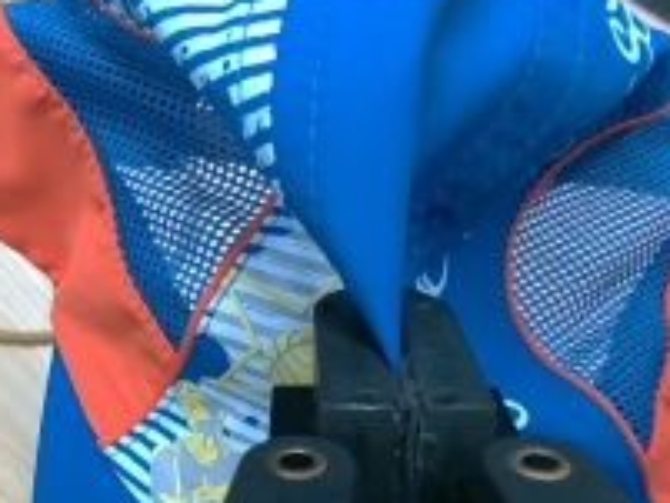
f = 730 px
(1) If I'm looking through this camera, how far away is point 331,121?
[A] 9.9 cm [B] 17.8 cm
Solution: A
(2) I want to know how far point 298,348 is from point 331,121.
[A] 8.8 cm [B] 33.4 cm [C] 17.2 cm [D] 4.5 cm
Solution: D
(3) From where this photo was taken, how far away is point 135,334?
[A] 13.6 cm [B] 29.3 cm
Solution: A
